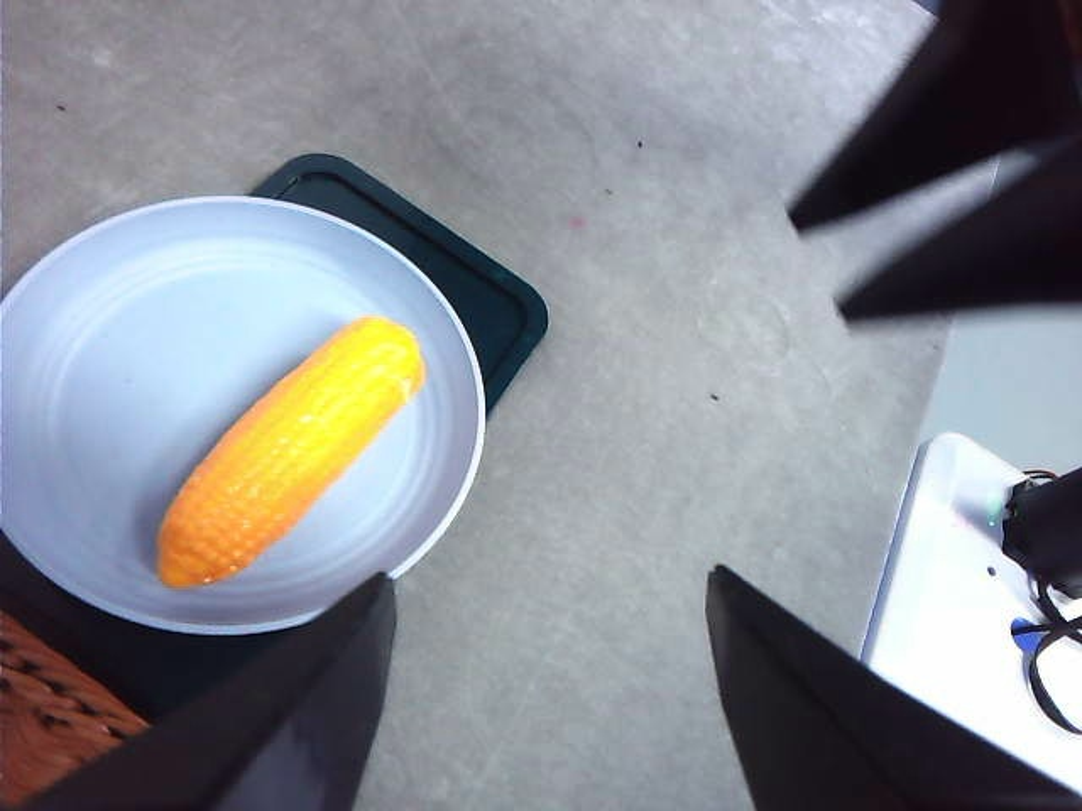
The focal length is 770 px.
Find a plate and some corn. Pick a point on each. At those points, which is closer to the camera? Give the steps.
Plate: pixel (153, 328), depth ≈ 35.1 cm
Corn: pixel (310, 426), depth ≈ 31.8 cm
Compare the depths: 31.8 < 35.1
Closer to the camera: corn
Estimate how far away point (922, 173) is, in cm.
16.3
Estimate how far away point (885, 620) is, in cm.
41.4
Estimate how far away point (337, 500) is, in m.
0.343
